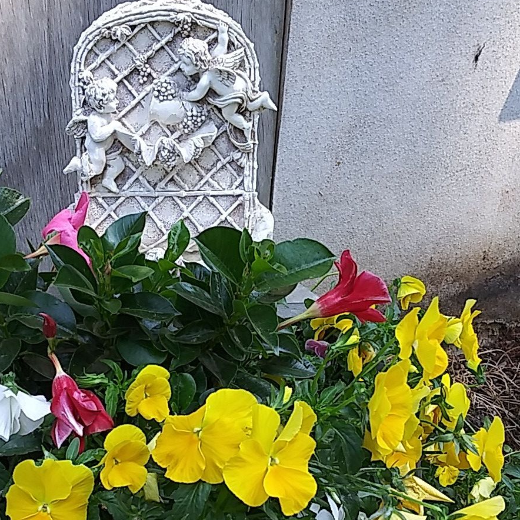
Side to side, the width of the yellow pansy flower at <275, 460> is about 0.048 metres.
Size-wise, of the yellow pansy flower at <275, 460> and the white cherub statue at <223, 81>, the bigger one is the white cherub statue.
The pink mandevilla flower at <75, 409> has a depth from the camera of 0.726 metres.
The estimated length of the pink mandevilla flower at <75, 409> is 0.062 metres.
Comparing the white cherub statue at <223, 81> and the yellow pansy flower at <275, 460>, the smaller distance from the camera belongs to the yellow pansy flower.
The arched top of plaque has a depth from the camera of 1.265 metres.
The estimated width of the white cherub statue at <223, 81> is 0.088 metres.
